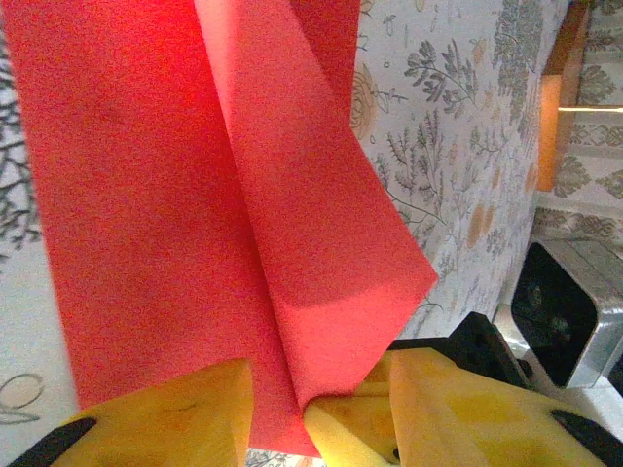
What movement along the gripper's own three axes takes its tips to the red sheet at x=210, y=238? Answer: 3.0 centimeters to the left / 2.6 centimeters up / 2.2 centimeters forward
